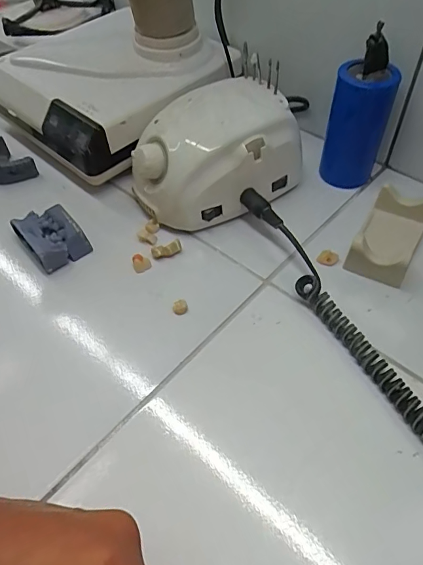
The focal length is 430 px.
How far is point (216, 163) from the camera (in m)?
0.348
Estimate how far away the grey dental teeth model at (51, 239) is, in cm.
37.2
